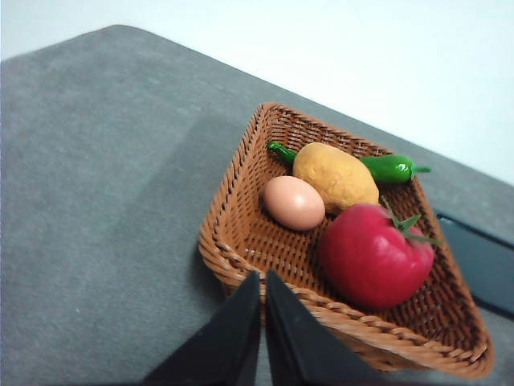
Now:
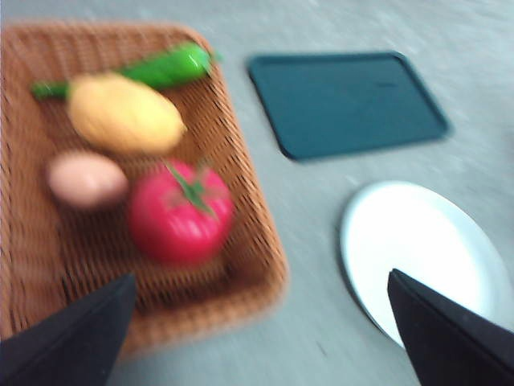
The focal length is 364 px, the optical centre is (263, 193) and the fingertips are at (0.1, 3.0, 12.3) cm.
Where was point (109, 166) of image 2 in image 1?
[317, 195]
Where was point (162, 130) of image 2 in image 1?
[367, 192]
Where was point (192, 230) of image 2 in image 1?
[398, 251]
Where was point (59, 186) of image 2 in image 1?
[269, 195]
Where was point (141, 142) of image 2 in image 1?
[346, 193]
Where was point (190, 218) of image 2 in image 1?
[398, 242]
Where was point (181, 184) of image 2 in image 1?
[391, 217]
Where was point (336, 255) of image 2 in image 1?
out of view
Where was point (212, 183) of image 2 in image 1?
[417, 233]
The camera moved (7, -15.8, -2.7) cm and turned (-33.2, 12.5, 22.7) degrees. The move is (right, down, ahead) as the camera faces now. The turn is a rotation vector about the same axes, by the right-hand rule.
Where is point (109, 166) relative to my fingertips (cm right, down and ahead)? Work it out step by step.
Same point in image 1: (317, 195)
Lens distortion: small
Corrected for the turn = (317, 195) rotated by (33.2, -12.5, -22.7) degrees = (187, -45)
Shift in y = -45 - 166 = -211 px
Pixels from centre = -45 - 193 = -238 px
Depth = (focal length · move down - pixels from centre · move ahead) / shift = (364 · (-15.8) - (-238) · (-2.7)) / (-211) = (-5751.2 - 642.6) / (-211) = -6393.8 / (-211) = 30.3 cm
Right of the camera = (x - centre x) · depth / focal length = (109 - 263) · 30.3 / 364 = -12.8 cm
Down from the camera = (y - centre y) · depth / focal length = (166 - 193) · 30.3 / 364 = -2.2 cm
From the fingertips = (right, down, depth) - fingertips = (-12.8, -2.2, 30.3) - (0.1, 3.0, 12.3) = (-12.9, -5.2, 18.0) cm
Would the fingertips close on that exact spot? no
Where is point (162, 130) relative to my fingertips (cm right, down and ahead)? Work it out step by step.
Same point in image 1: (367, 192)
Lens distortion: small
Corrected for the turn = (367, 192) rotated by (33.2, -12.5, -22.7) degrees = (241, -71)
Shift in y = -71 - 130 = -201 px
Pixels from centre = -71 - 193 = -264 px
Depth = (focal length · move down - pixels from centre · move ahead) / shift = (364 · (-15.8) - (-264) · (-2.7)) / (-201) = (-5751.2 - 712.8) / (-201) = -6464 / (-201) = 32.2 cm
Right of the camera = (x - centre x) · depth / focal length = (162 - 263) · 32.2 / 364 = -8.9 cm
Down from the camera = (y - centre y) · depth / focal length = (130 - 193) · 32.2 / 364 = -5.6 cm
From the fingertips = (right, down, depth) - fingertips = (-8.9, -5.6, 32.2) - (0.1, 3.0, 12.3) = (-9.0, -8.6, 19.9) cm
Would the fingertips close on that exact spot? no
